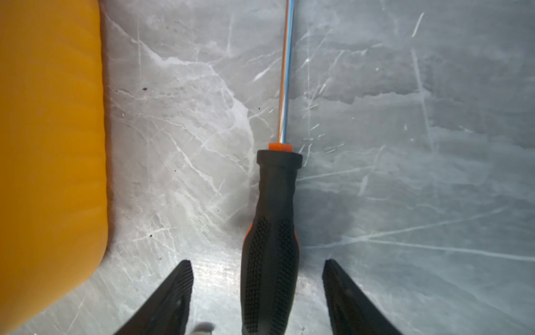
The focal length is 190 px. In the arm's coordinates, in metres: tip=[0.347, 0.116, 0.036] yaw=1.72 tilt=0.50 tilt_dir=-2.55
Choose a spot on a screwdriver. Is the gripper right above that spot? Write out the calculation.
Screwdriver: pixel (270, 254)
Where the gripper would land: (260, 270)
Offset right in the picture ≈ 0.005 m
Offset up in the picture ≈ 0.007 m
Picture right, in the arm's axes = (cos(yaw), sin(yaw)) = (cos(1.72), sin(1.72)) = (-0.149, 0.989)
Picture up, in the arm's axes = (-sin(yaw), cos(yaw)) = (-0.989, -0.149)
Move = offset right × picture right + offset up × picture up = 0.005 × (-0.149, 0.989) + 0.007 × (-0.989, -0.149) = (-0.008, 0.004) m
Target = tip + move = (0.347, 0.116) + (-0.008, 0.004) = (0.339, 0.120) m
Length of the move = √((-0.008)² + 0.004²) = 0.009 m
Lined up (within 0.02 m)? 0.009 < 0.02, so yes
